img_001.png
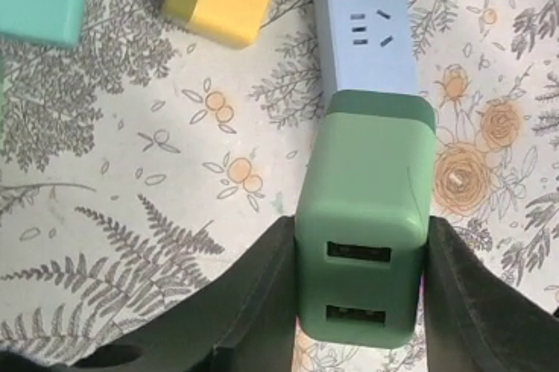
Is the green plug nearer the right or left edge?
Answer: right
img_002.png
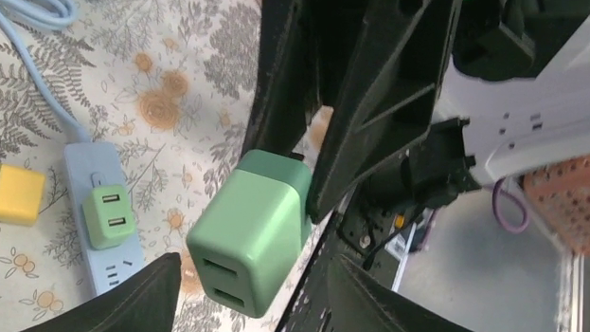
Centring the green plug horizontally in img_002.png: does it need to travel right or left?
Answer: right
